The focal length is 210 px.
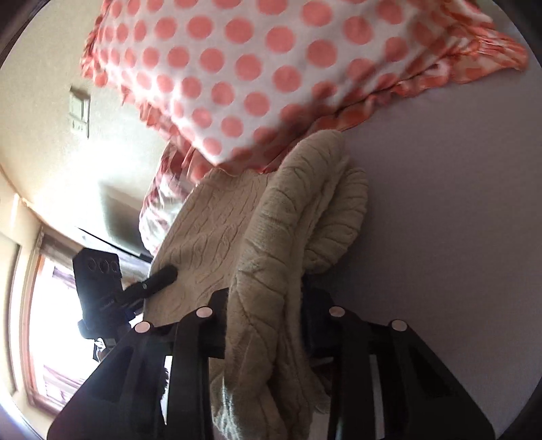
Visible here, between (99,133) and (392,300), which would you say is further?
(99,133)

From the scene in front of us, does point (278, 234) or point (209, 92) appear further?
point (209, 92)

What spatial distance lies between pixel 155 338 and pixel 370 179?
7.02 inches

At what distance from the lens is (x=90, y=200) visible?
79.3 cm

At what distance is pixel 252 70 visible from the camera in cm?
17.1

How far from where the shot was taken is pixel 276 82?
0.581 feet

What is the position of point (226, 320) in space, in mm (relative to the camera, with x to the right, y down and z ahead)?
(-17, 40, 78)

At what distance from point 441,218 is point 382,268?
0.169ft

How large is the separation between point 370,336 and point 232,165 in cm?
26.8

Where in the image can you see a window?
(40,322)

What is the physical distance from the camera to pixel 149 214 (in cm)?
48.2

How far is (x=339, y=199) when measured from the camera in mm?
126

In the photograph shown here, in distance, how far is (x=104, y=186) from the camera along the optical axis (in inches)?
26.25

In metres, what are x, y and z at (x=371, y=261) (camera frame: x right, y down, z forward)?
(0.070, 0.027, 0.128)

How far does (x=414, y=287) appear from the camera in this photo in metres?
0.10

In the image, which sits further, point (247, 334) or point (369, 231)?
point (369, 231)

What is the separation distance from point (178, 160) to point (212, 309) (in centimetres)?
33.1

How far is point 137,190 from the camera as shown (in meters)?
0.67
